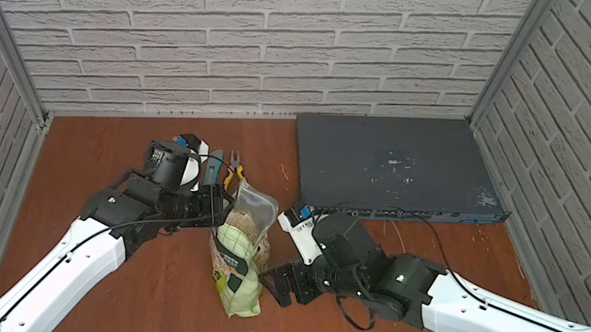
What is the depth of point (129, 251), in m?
0.560
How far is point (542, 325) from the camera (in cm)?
47.7
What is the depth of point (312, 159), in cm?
110.1
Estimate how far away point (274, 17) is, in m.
1.045
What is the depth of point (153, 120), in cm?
124.8
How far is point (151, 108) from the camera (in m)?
1.266
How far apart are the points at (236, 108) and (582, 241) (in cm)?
82.2
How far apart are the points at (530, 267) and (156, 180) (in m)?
0.893
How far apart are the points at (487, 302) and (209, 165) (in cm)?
70.6
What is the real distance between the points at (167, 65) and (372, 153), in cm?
55.3
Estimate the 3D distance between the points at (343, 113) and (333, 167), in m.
0.250
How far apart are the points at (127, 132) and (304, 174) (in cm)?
49.7
